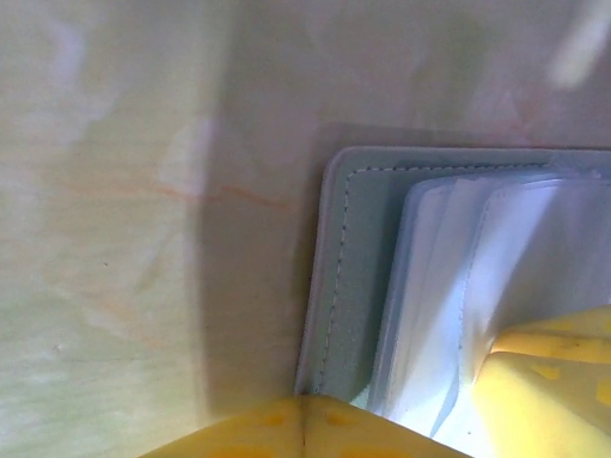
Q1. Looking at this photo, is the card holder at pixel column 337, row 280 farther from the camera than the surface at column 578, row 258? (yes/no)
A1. no

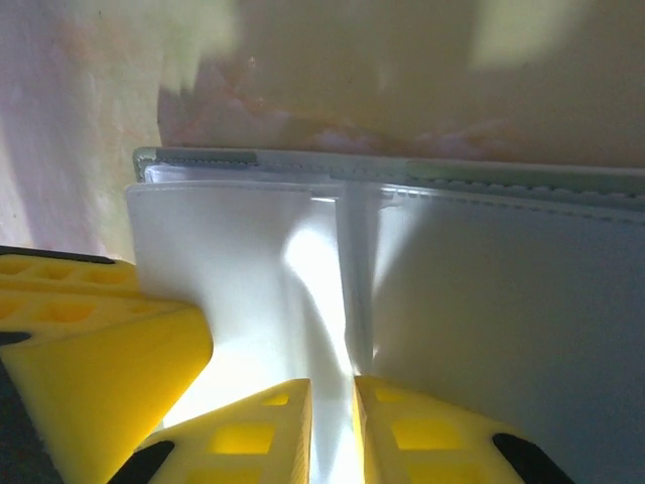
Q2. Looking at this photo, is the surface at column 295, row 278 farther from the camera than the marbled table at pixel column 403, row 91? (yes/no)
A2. yes

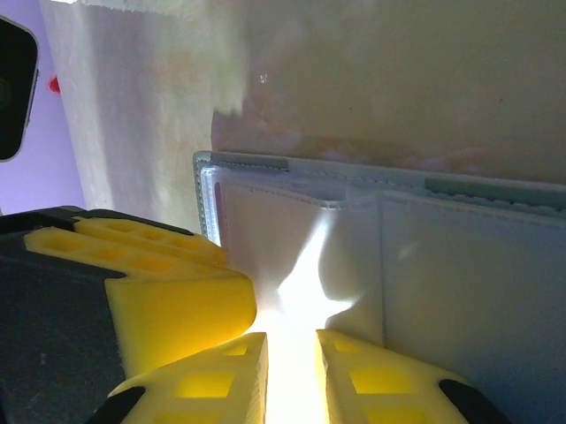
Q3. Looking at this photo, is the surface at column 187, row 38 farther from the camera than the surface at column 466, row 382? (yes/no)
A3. yes

